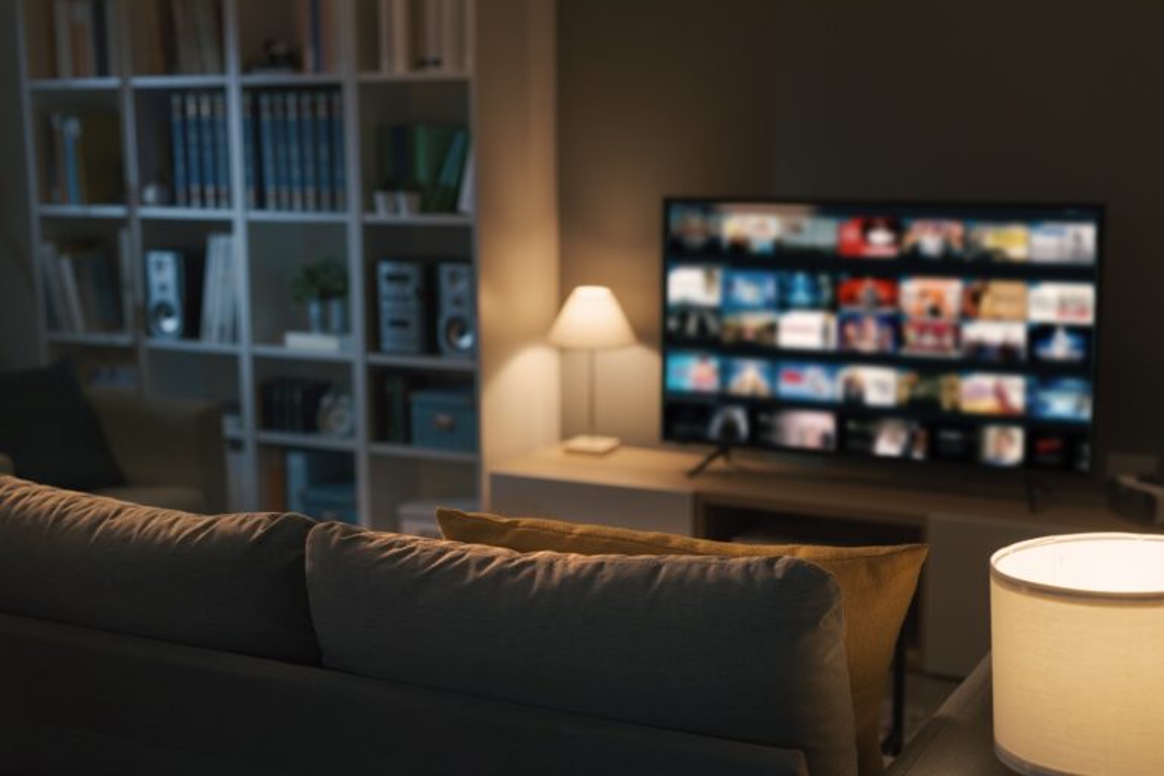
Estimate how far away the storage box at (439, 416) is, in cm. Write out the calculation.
Opposite edges: (410, 420), (477, 420)
Physical size ≈ 21.2 cm
Size in pixels = 477 - 410 = 67 px
Focal length ≈ 1520 px
Depth = focal length * physical size / size in pixels = 1520 * 21.2 / 67 = 481.0 cm
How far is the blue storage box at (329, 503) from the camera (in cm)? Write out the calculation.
Opposite edges: (301, 502), (356, 502)
Physical size ≈ 18.4 cm
Size in pixels = 356 - 301 = 55 px
Depth = focal length * physical size / size in pixels = 1520 * 18.4 / 55 = 508.5 cm
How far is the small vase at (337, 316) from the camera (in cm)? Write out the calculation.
Opposite edges: (338, 297), (338, 334)
Physical size ≈ 12.5 cm
Size in pixels = 334 - 297 = 37 px
Depth = focal length * physical size / size in pixels = 1520 * 12.5 / 37 = 513.5 cm
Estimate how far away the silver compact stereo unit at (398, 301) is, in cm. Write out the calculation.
Opposite edges: (400, 261), (403, 354)
Physical size ≈ 29.3 cm
Size in pixels = sqrt((403 - 400)^2 + (354 - 261)^2) = 93 px
Depth = focal length * physical size / size in pixels = 1520 * 29.3 / 93 = 478.9 cm
